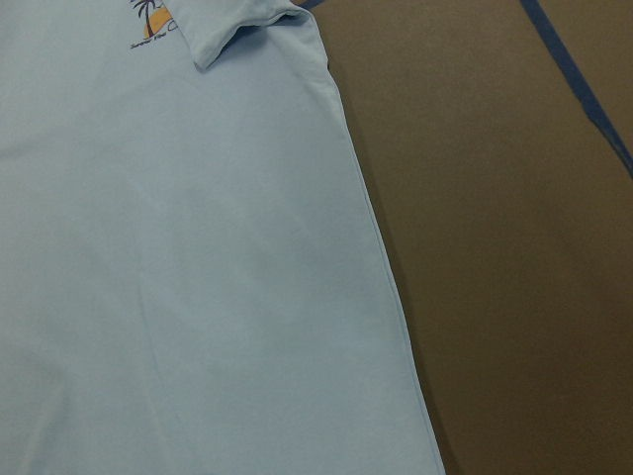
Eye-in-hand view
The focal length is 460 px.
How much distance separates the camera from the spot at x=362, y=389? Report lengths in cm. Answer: 29 centimeters from the camera.
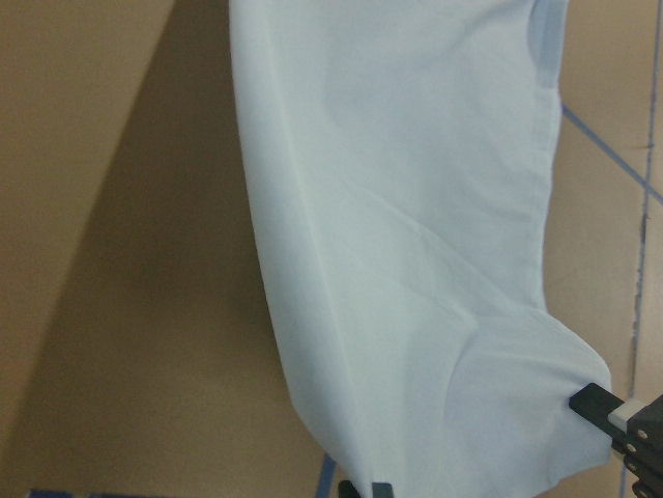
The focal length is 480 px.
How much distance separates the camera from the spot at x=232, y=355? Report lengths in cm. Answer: 29 centimeters from the camera.
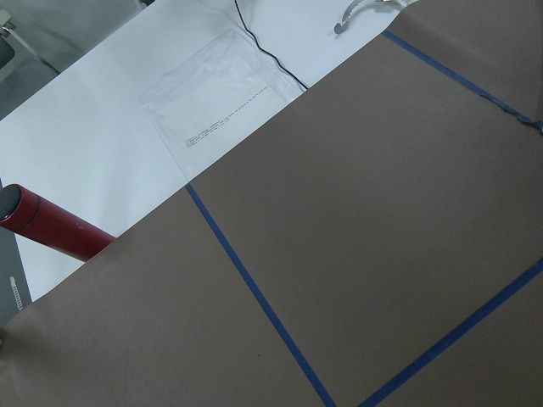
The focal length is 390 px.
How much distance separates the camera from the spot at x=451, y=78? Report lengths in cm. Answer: 56 centimeters from the camera.
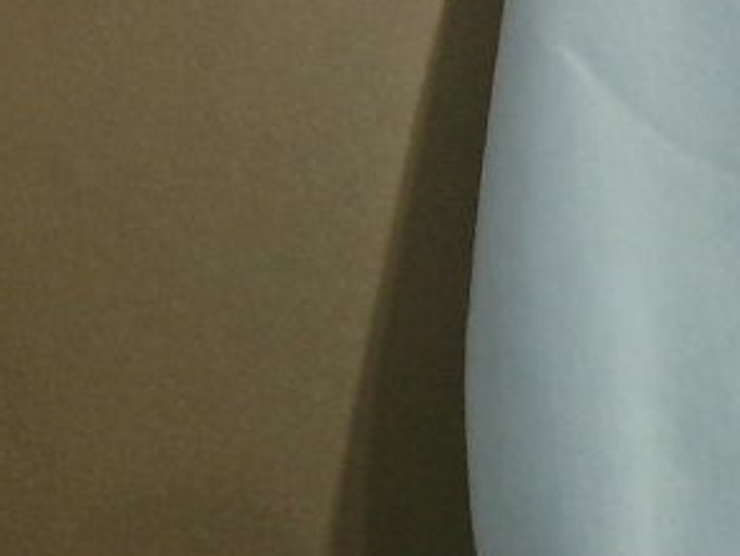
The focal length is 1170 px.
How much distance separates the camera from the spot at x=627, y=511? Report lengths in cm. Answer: 18 centimeters from the camera.
